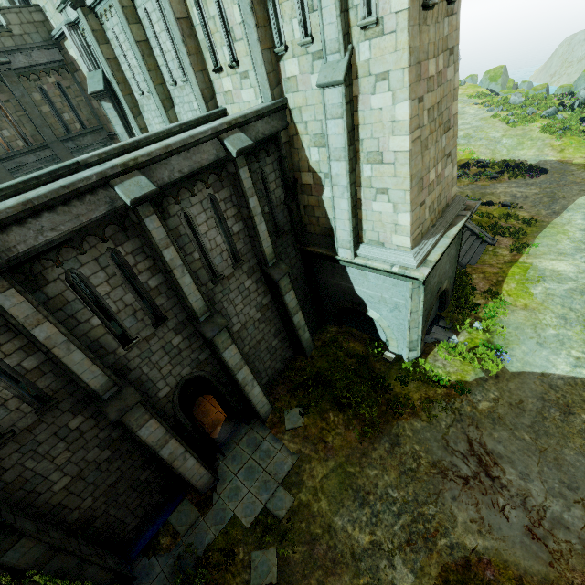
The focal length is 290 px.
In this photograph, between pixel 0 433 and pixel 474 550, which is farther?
pixel 474 550

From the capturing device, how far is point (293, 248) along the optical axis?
40.6ft

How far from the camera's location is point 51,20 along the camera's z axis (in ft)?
50.8

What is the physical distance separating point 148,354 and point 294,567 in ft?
25.4

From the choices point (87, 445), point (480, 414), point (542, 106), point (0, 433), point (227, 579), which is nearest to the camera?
point (0, 433)

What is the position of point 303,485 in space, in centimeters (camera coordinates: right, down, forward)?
(40, 678, 1027)

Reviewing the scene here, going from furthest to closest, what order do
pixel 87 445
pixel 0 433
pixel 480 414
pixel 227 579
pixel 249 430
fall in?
pixel 249 430, pixel 480 414, pixel 227 579, pixel 87 445, pixel 0 433

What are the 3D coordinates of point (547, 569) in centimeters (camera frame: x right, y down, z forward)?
(652, 711, 749)

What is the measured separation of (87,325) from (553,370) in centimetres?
1564

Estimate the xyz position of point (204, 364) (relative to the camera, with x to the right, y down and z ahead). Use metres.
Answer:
(-3.11, 2.53, 10.30)

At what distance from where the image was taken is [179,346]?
9.45 metres

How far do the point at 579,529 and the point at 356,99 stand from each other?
43.4 ft

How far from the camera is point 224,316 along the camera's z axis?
1048 centimetres

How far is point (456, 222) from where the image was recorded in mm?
11055

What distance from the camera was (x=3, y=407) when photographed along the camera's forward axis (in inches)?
256

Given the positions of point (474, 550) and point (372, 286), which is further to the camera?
point (372, 286)

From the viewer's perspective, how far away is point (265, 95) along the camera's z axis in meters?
9.40

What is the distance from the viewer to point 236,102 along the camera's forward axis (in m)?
11.0

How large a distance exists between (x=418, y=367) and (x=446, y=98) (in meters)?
9.69

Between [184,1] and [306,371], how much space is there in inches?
569

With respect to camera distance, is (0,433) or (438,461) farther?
(438,461)

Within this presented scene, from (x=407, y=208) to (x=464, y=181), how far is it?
20.9 m

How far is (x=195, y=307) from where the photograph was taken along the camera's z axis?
8.98 m
